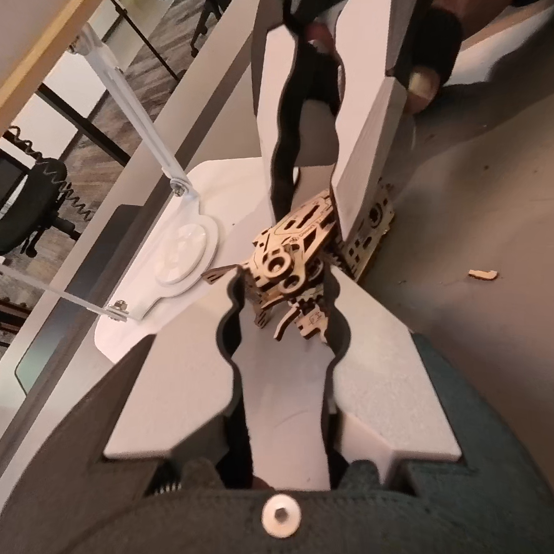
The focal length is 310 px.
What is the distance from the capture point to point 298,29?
0.17 metres

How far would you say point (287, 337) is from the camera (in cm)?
19.3

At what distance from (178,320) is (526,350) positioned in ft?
0.46

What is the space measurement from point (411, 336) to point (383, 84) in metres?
0.10

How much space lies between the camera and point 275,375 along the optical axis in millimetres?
184

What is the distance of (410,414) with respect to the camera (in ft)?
0.22

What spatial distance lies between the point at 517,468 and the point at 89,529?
7.7 cm

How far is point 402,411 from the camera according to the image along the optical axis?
67 mm

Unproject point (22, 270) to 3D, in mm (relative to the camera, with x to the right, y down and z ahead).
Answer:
(-2269, -31, 2849)

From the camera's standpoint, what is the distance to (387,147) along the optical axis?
0.14m

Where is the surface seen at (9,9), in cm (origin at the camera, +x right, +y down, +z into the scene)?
(-11.8, -11.7, 15.2)

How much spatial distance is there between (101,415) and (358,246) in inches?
5.43

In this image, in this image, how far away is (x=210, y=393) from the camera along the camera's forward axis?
7.3 centimetres

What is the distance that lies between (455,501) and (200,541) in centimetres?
4.4

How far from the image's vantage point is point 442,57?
0.14m

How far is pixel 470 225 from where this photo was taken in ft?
0.54

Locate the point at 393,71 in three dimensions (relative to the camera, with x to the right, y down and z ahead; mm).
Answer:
(44, -75, 121)

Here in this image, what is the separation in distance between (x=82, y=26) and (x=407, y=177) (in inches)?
8.03
